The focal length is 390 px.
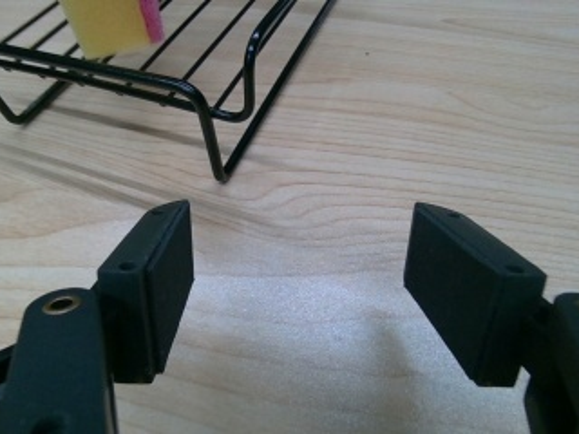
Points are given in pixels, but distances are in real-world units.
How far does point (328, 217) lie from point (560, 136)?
0.333 ft

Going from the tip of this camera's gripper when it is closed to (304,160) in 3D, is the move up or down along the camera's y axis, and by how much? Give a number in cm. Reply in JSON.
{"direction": "up", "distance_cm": 2.9}

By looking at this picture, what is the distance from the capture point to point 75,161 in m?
0.16

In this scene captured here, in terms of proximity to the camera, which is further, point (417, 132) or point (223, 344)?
point (417, 132)

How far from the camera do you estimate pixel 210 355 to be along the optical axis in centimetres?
11.5

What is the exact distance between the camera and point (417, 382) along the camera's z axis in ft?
0.36

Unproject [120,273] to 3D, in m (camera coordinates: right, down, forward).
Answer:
(-0.029, 0.010, 0.066)

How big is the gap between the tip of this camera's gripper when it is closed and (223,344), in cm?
3.9

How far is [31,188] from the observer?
15.4 centimetres

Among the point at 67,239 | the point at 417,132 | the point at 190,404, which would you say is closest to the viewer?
the point at 190,404

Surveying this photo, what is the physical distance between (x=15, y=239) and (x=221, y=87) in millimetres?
110

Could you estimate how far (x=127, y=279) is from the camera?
66mm

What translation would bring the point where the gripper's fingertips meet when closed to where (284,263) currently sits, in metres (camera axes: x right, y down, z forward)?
(-0.004, 0.009, 0.019)

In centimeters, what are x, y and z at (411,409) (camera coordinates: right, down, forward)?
(3.2, 5.1, 10.6)

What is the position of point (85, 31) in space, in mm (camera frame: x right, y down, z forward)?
(-72, -66, 135)

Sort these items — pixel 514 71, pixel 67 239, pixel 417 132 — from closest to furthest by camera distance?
pixel 67 239
pixel 417 132
pixel 514 71

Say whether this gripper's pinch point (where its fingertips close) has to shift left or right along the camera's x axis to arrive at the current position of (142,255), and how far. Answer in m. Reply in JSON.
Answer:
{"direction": "left", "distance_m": 0.029}

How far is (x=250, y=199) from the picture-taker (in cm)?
14.8

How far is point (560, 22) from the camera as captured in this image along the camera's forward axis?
0.21m

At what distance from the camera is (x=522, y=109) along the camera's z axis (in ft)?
0.56

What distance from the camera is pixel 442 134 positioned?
0.16 meters

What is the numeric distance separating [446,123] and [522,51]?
0.07 metres

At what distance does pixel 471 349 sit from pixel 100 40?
15.1cm

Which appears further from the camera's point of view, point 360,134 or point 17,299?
point 360,134

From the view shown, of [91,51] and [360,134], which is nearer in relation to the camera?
[91,51]

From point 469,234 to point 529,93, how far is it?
5.14 inches
